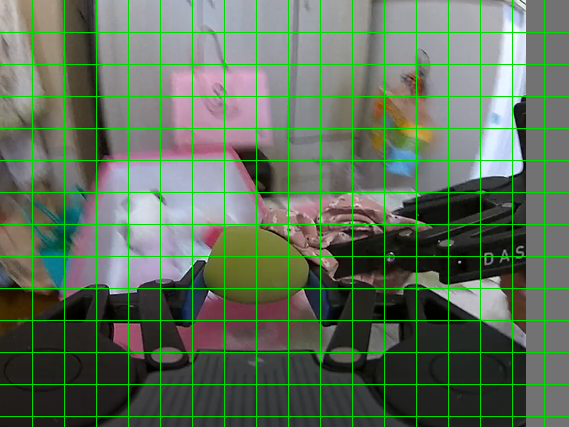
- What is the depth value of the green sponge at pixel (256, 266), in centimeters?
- 13.2 cm
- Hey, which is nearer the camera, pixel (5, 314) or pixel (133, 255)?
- pixel (133, 255)
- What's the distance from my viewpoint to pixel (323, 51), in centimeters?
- 102.3 cm
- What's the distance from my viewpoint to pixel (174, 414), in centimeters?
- 4.4 cm
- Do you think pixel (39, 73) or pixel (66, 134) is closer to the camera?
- pixel (39, 73)
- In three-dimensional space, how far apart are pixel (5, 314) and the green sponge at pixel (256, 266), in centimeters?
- 138.1 cm
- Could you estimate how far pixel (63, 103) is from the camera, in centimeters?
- 89.2 cm
